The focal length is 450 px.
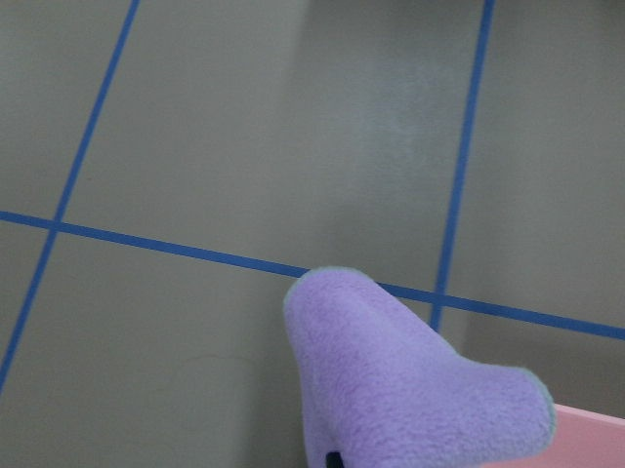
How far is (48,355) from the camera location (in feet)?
1.473

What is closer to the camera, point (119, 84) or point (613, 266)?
point (613, 266)

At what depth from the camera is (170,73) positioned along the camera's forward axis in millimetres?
503

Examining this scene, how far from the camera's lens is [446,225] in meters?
0.413

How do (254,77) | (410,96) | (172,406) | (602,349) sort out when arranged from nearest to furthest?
(602,349) → (172,406) → (410,96) → (254,77)

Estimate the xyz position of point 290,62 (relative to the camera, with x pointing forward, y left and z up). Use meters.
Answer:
(0.480, 0.024, 0.181)

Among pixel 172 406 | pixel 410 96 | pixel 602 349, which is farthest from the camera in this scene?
pixel 410 96

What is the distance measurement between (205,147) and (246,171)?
2.13 inches

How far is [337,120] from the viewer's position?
0.455 metres

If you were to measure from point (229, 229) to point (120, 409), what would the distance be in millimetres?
198

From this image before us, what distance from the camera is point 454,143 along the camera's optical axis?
1.408 feet

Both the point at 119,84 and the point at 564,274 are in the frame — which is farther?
the point at 119,84

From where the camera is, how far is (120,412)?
424mm

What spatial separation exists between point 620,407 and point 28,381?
53.5 centimetres

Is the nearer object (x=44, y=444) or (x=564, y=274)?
(x=564, y=274)

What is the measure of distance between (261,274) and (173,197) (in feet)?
0.416

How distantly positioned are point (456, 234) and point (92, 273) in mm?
363

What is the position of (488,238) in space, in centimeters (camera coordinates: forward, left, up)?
(40.4, -15.8, -0.5)

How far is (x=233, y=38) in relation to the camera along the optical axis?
1.637ft

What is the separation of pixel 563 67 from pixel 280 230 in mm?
312

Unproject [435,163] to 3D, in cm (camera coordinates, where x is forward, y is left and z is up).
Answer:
(42.8, -11.6, 6.6)

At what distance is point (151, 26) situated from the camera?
52.3 centimetres

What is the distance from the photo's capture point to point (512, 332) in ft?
1.258
